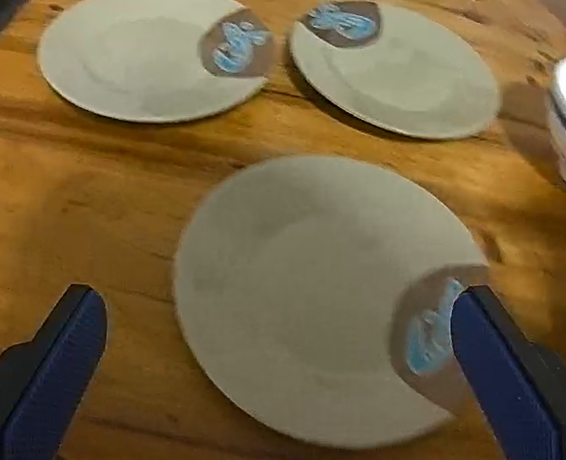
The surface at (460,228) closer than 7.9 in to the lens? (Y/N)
N
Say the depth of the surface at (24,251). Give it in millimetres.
223 mm or so.
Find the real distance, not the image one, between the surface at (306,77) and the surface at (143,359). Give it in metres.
About 0.19 m.
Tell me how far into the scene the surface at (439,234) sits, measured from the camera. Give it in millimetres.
Roughly 257 mm.
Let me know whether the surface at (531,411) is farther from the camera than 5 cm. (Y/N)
Y
